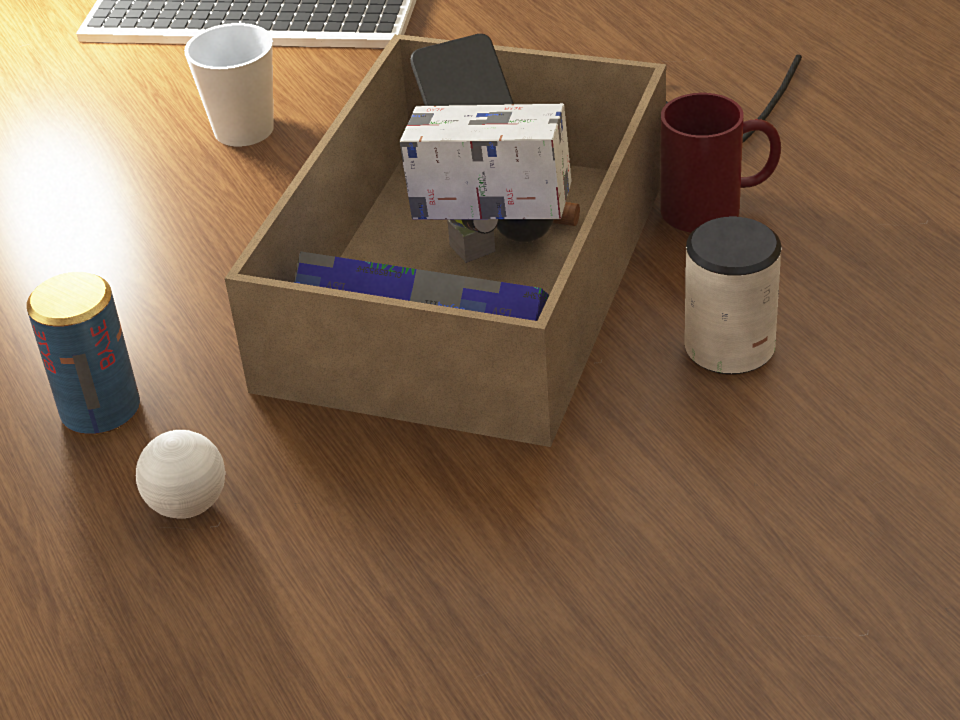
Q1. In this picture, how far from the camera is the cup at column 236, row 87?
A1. Its depth is about 1.63 metres.

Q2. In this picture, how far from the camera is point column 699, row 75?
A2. Its depth is about 1.73 metres.

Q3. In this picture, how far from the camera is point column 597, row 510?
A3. Its depth is about 1.28 metres.

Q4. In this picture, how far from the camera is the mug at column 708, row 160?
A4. Its depth is about 1.48 metres.

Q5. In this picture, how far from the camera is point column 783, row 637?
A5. Its depth is about 1.18 metres.

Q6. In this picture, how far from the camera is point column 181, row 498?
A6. Its depth is about 1.26 metres.

